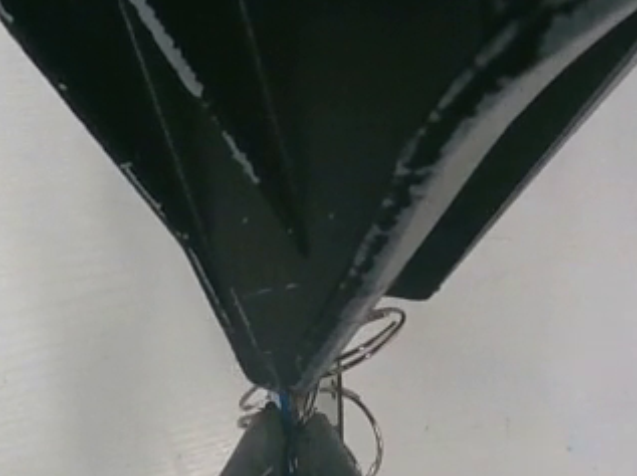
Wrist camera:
Question: Could you estimate how far the spot at <427, 248> is from the camera (centimetres)? Return JSON.
Answer: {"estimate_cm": 14.2}

Question: camera to the spot at <422, 133> distance pls
Answer in centimetres. Return JSON.
Answer: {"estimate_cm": 7.3}

Question: How far into the scene is the spot at <613, 308>, counting from the camera (centimetres)? Return JSON.
Answer: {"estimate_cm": 40.9}

